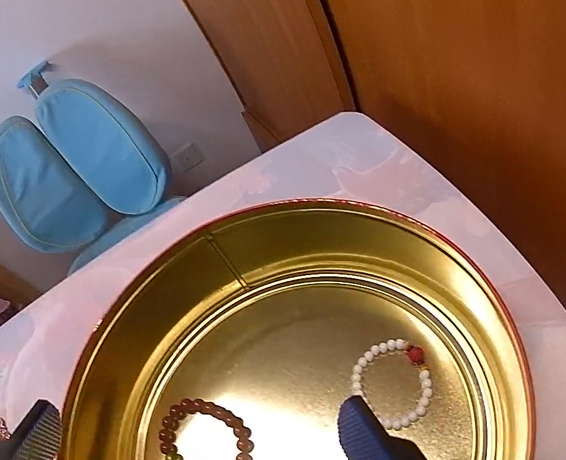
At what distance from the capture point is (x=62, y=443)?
17.6 cm

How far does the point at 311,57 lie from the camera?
523mm

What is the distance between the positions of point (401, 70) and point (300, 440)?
1.238 feet

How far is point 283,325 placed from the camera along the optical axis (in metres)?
0.275

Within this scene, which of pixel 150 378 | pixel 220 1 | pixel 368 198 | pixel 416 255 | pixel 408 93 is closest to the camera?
pixel 416 255

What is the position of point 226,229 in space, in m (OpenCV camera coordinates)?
(-0.038, -0.001, 0.259)

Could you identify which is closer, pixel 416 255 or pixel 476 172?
pixel 416 255

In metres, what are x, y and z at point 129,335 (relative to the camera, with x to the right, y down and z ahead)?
(-0.109, 0.074, 0.247)

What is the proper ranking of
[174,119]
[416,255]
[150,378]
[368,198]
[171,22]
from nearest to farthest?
[416,255] → [150,378] → [368,198] → [171,22] → [174,119]

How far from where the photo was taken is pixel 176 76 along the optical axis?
43.83 inches

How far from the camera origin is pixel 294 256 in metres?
0.287

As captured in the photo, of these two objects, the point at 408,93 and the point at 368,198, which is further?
the point at 408,93

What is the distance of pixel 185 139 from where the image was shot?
4.131 ft

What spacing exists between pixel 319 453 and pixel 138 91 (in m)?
1.144

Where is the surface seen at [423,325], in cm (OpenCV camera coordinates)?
(9.7, 5.9, 24.0)

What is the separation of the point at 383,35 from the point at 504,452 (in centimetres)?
39.4

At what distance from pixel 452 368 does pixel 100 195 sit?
2.952 feet

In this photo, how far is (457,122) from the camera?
351 millimetres

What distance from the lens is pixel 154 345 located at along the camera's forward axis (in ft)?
0.886

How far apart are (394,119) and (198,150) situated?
0.954 m

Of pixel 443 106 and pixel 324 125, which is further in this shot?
pixel 324 125

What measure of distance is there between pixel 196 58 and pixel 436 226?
1044 mm

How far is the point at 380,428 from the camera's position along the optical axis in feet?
0.301
